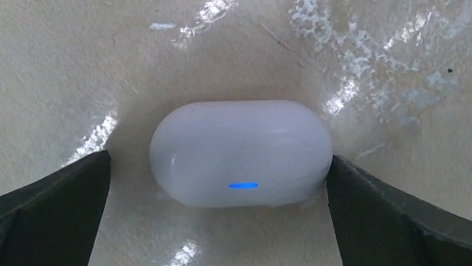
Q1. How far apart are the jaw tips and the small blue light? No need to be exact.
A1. Roughly 0.02 m

